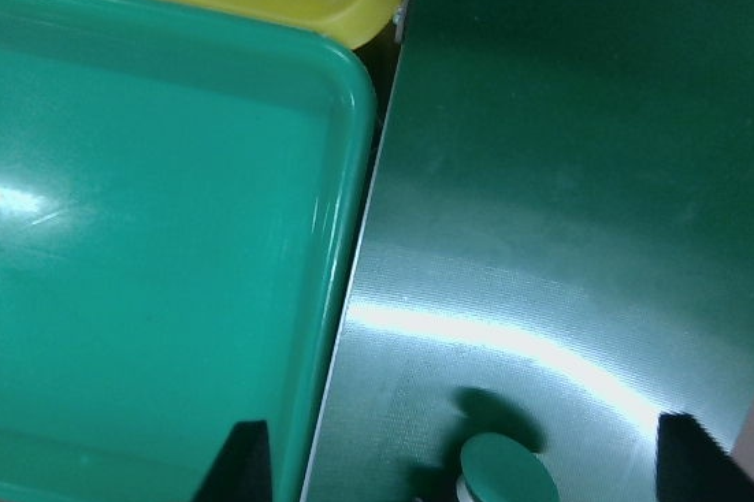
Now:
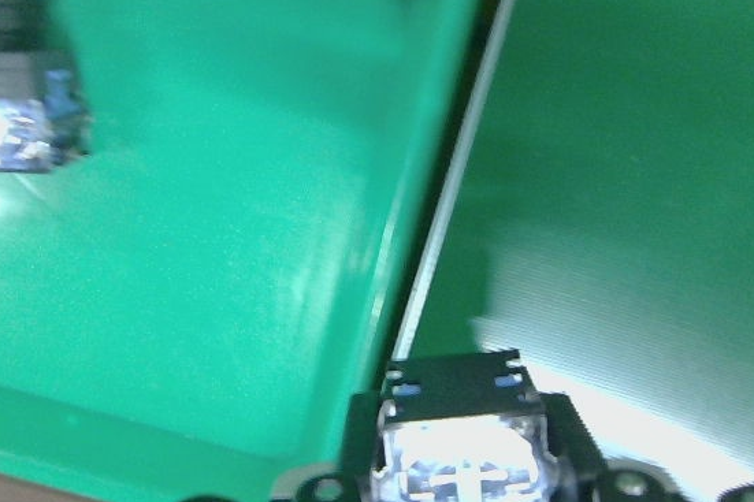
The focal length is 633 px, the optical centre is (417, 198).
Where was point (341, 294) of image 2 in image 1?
[294, 352]
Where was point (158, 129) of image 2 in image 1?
[135, 230]
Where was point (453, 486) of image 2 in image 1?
out of view
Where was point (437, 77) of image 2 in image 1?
[343, 190]
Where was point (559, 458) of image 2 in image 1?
on the gripper
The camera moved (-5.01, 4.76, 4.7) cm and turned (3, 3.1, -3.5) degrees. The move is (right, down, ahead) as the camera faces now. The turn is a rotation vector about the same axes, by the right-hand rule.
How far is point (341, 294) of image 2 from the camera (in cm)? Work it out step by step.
Match in image 1: (294, 352)
Lens distortion: small
With the camera's turn undone = (294, 352) rotated by (-3, -3.1, 3.5) degrees = (246, 381)
Shift in x = 246 - 341 = -95 px
Pixels from centre = 246 - 417 = -171 px
Depth = (focal length * move right - pixels from centre * move ahead) / shift = (633 * (-5.01) - (-171) * 4.7) / (-95) = (-3171.33 - (-803.7)) / (-95) = -2367.63 / (-95) = 24.9 cm
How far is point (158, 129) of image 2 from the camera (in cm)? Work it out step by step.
Match in image 1: (135, 230)
Lens distortion: small
With the camera's turn undone = (135, 230) rotated by (-3, -3.1, 3.5) degrees = (89, 246)
Shift in y = 246 - 129 = 117 px
Pixels from centre = 246 - 198 = 48 px
Depth = (focal length * move down - pixels from centre * move ahead) / shift = (633 * 4.76 - 48 * 4.7) / 117 = (3013.08 - 225.6) / 117 = 2787.48 / 117 = 23.8 cm
